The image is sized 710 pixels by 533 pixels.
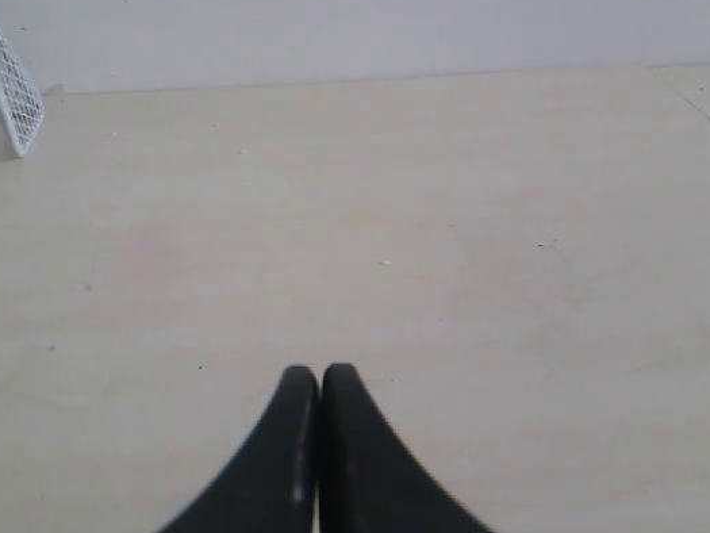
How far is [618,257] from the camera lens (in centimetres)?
42.6

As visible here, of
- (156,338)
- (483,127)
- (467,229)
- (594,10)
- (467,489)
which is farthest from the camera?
(594,10)

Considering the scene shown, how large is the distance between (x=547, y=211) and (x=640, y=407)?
174mm

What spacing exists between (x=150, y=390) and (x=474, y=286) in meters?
0.195

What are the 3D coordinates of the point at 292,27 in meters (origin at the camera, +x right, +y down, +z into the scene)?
(-0.060, -0.231, 0.634)

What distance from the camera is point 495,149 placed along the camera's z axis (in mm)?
548

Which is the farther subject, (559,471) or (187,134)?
(187,134)

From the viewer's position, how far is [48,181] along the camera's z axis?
0.516 m

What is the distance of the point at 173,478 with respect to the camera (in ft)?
0.977

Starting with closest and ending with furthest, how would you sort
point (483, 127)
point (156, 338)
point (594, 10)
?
point (156, 338) → point (483, 127) → point (594, 10)

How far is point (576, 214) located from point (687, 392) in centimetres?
16.0

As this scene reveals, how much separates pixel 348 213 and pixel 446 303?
0.116 meters

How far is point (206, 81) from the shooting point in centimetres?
66.2

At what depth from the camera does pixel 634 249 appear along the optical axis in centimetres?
43.2

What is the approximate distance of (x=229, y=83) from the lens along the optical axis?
665 millimetres

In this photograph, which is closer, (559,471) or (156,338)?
(559,471)

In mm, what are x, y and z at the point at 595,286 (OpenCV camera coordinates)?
(142, 11, 405)

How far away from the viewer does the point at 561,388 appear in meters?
0.341

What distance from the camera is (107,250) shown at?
0.440 metres

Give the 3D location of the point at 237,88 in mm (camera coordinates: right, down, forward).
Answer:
(-119, -180, 663)

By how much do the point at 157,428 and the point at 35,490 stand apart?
5.7 cm

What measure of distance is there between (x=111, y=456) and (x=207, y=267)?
14.7 centimetres

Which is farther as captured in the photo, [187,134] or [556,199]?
[187,134]
